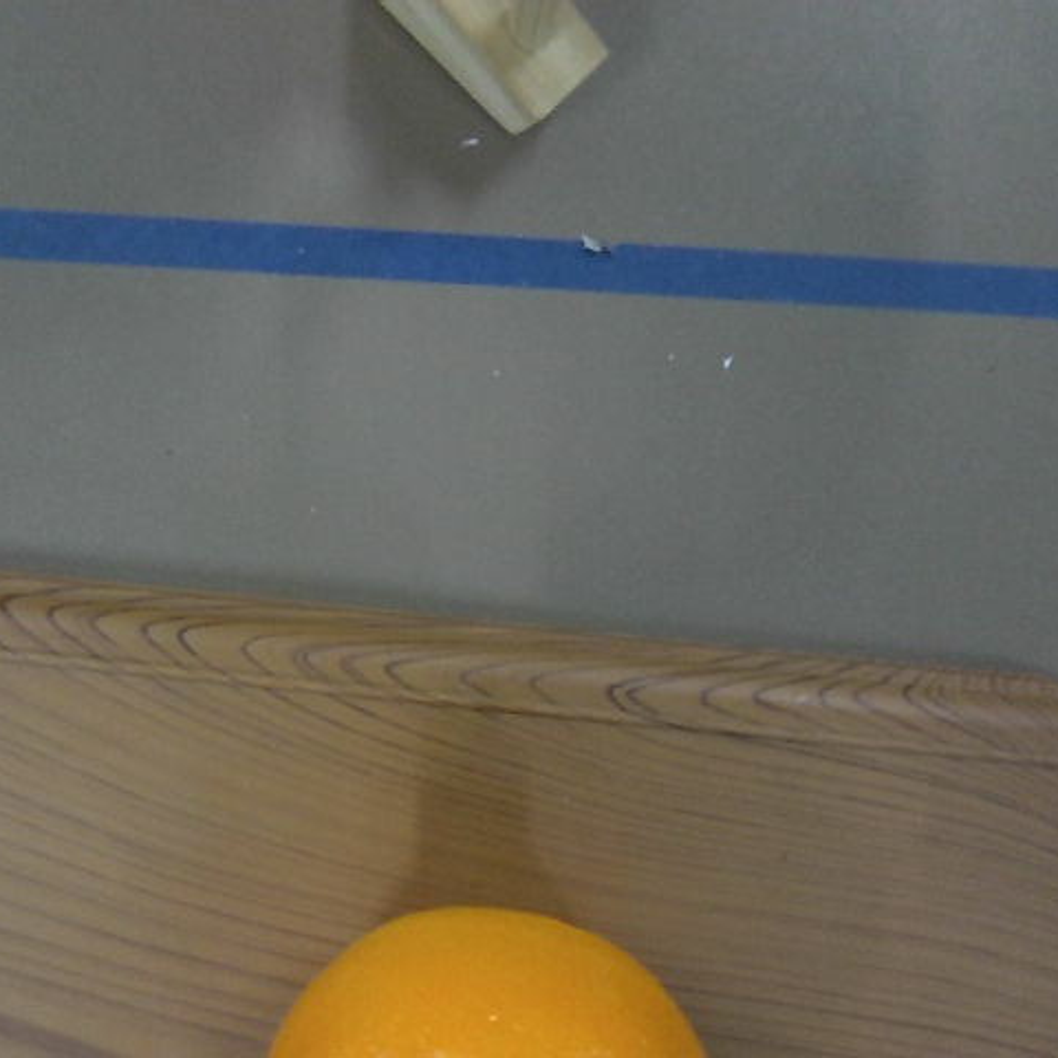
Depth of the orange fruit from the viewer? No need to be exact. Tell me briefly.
154 millimeters or so.
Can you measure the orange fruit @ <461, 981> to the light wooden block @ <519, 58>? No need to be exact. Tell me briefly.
roughly 158 millimeters
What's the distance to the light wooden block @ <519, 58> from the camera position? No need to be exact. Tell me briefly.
Close to 186 millimeters.
